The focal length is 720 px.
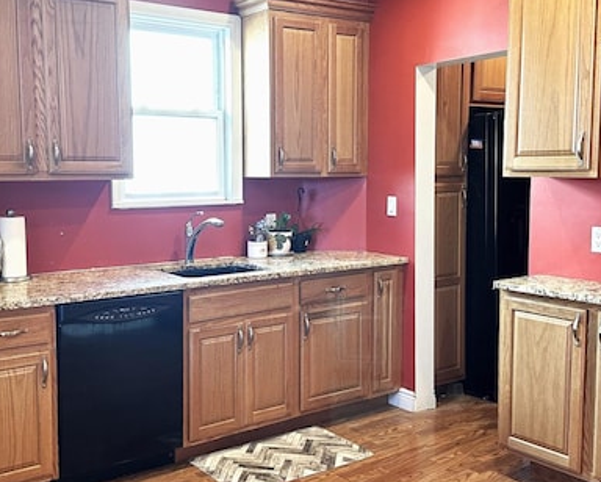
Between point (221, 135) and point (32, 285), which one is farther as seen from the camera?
point (221, 135)

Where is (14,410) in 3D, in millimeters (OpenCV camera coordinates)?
(-1197, 713, 2913)

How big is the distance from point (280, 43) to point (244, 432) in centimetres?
216

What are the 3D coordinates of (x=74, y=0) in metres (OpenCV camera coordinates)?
(-1.05, -1.12, 3.24)

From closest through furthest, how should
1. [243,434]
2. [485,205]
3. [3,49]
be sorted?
[3,49]
[243,434]
[485,205]

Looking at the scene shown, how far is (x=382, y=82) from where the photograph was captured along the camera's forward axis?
4403 millimetres

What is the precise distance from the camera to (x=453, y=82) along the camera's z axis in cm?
449

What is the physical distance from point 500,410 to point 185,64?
2.50 meters

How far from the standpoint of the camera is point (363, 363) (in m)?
4.23

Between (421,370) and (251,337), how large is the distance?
1258 millimetres

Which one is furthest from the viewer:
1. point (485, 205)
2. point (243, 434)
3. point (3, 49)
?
point (485, 205)

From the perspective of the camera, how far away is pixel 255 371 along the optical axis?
146 inches

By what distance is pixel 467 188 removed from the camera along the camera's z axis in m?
4.61

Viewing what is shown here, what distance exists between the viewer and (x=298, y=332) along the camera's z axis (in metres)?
3.88

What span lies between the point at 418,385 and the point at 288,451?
106 cm

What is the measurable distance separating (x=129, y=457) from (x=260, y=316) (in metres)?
0.95

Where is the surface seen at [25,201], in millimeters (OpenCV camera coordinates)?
(-1369, -199, 3462)

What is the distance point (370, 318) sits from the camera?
13.9ft

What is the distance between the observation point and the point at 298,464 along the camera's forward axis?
3547 millimetres

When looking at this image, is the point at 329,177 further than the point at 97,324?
Yes

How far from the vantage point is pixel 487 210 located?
178 inches

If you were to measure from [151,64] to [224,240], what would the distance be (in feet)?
3.62
